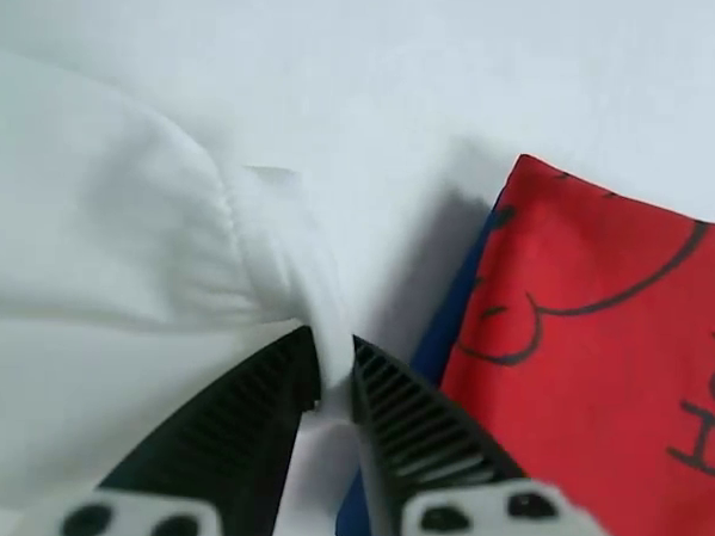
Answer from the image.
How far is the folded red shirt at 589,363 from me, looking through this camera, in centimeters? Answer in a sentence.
The distance between the lens and the folded red shirt at 589,363 is 14.6 cm.
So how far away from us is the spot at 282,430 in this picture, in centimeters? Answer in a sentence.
The spot at 282,430 is at a depth of 9.9 cm.
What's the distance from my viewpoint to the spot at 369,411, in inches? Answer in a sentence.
From the viewpoint of this photo, the spot at 369,411 is 3.9 in away.
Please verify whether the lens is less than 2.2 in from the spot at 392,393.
no
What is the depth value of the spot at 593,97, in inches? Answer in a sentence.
Along the camera's viewing axis, the spot at 593,97 is 8.3 in out.
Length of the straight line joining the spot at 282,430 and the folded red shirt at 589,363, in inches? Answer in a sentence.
distance from the spot at 282,430 to the folded red shirt at 589,363 is roughly 3.6 in
